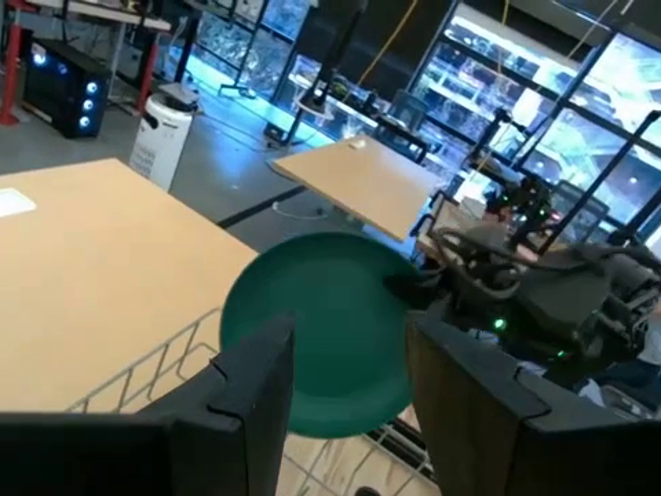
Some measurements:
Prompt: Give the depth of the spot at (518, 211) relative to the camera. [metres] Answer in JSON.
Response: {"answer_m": 2.73}

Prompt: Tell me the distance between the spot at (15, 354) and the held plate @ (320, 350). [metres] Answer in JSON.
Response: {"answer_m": 0.47}

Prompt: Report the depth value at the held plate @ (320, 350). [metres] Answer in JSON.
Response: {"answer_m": 0.53}

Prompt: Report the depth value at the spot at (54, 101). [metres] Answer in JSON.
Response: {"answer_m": 2.79}

